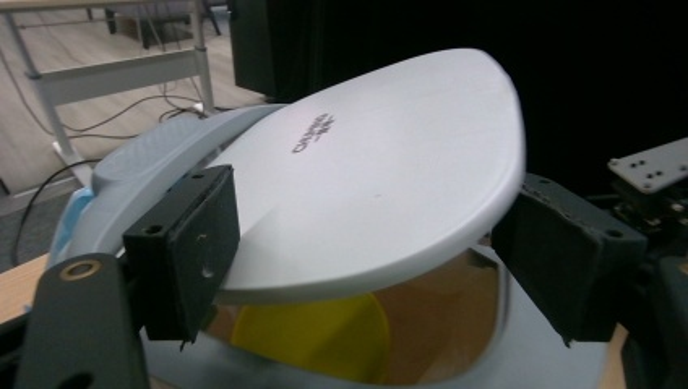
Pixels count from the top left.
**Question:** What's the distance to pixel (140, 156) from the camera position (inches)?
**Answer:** 6.3 in

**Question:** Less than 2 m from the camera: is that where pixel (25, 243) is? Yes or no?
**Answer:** yes

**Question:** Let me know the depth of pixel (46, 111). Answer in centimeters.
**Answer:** 145.3 cm

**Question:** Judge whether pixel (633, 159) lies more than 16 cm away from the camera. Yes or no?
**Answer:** yes

